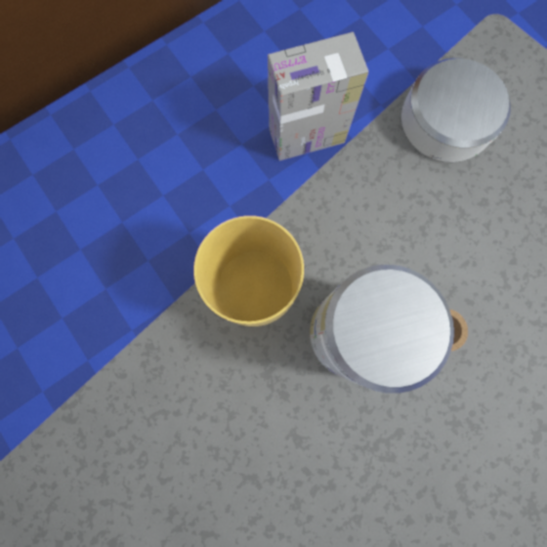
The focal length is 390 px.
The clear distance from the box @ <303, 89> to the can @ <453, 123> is 0.05 meters.
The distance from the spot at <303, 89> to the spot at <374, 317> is 0.16 meters.
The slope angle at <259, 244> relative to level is 87°.
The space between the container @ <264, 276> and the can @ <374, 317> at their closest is 0.02 meters.
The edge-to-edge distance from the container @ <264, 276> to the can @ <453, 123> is 0.16 meters.
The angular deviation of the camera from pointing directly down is 11°.
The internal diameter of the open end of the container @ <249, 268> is 0.07 meters.
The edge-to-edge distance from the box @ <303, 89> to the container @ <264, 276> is 0.08 meters.
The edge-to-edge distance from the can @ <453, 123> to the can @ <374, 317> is 0.14 meters.
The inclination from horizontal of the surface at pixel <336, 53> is 0°.
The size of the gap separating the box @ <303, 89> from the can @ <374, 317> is 0.13 meters.
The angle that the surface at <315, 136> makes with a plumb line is 0°.
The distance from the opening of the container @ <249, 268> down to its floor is 0.08 meters.
